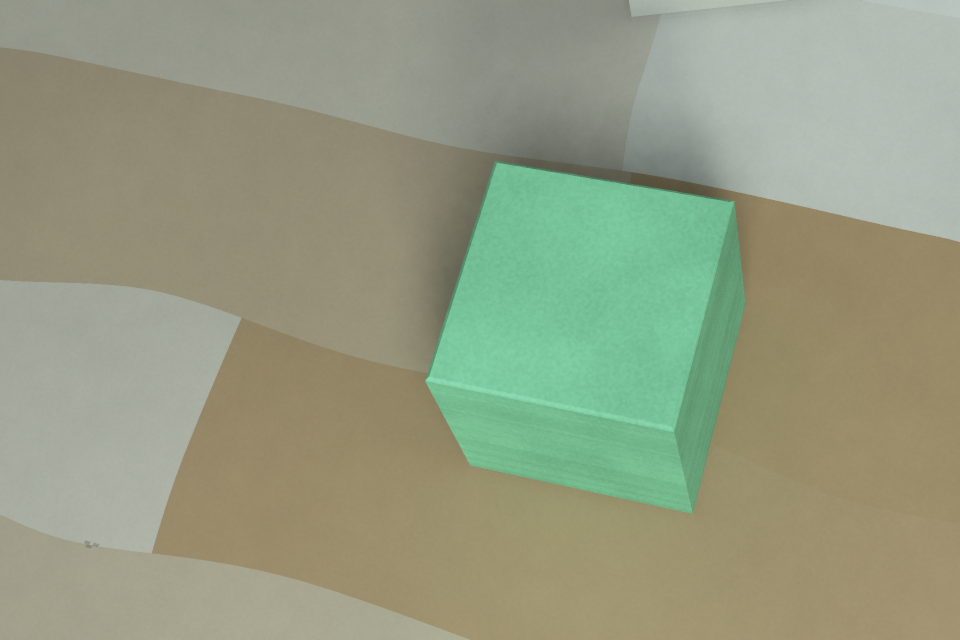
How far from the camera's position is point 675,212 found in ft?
1.105

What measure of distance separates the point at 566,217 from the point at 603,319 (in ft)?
0.074

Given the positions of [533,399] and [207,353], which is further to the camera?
[207,353]

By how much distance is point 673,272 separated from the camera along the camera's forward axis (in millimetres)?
332

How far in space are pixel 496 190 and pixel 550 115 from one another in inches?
2.55

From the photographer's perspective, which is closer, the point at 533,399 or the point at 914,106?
the point at 533,399

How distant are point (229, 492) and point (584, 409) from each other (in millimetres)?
94

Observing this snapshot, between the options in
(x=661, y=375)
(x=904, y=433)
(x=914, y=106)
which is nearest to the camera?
(x=661, y=375)

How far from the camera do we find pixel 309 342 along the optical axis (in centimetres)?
39.3

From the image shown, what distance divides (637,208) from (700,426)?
44 millimetres

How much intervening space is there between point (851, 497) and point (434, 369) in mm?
89

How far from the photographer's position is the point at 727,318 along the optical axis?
356 millimetres

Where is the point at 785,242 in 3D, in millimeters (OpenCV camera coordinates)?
(65, -16, 382)

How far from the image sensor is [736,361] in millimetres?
373

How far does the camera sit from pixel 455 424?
0.351m

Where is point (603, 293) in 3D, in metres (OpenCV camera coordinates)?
(0.023, -0.005, 0.332)

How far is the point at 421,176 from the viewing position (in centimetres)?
40.5

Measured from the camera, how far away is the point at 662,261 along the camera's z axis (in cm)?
33.3

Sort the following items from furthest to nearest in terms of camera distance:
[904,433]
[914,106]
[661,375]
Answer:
[914,106]
[904,433]
[661,375]

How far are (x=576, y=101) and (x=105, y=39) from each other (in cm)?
11.8

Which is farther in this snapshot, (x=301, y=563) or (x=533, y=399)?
(x=301, y=563)

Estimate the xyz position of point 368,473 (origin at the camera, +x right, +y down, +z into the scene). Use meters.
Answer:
(-0.023, 0.032, 0.377)

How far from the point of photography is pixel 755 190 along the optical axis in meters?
0.389
